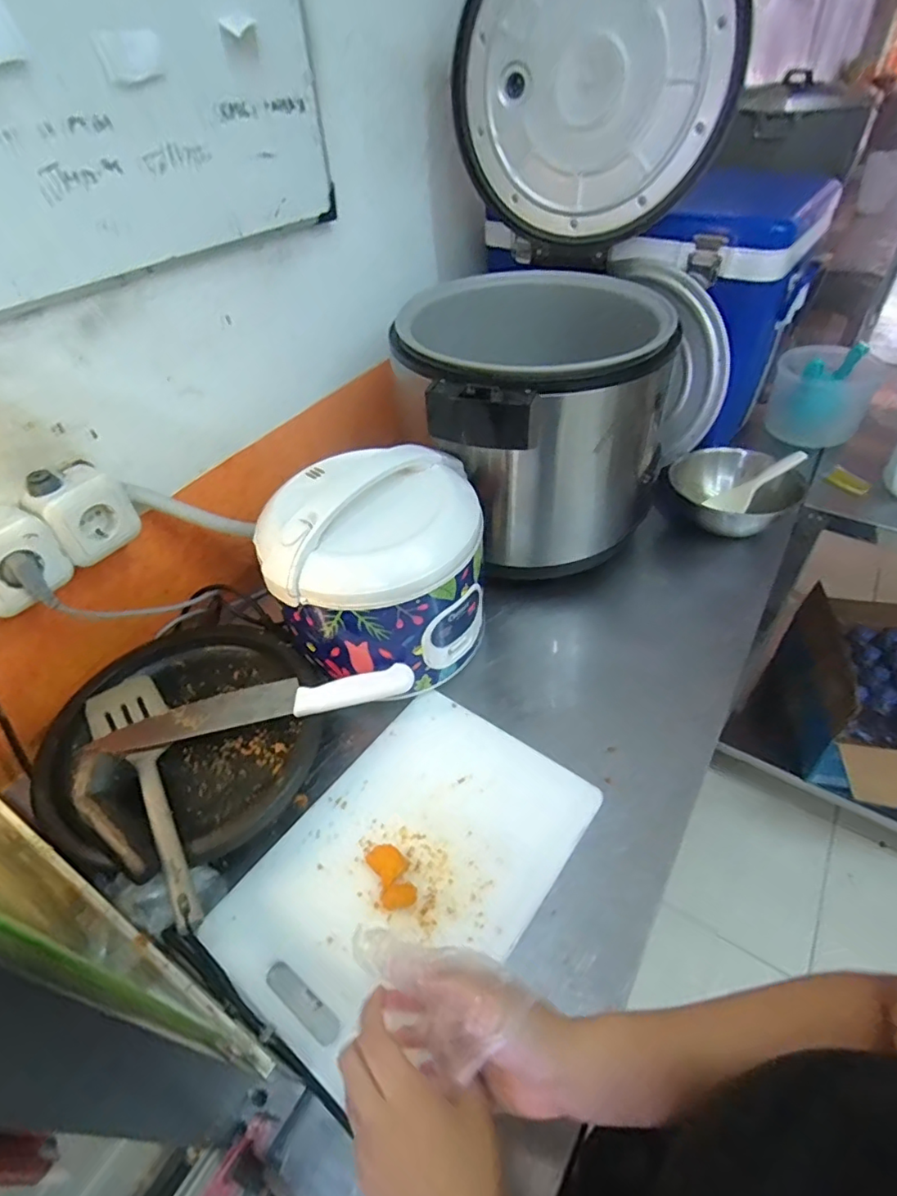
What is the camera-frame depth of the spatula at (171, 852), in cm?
58.1
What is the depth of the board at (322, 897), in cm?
57.0
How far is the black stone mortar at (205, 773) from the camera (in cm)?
64.1
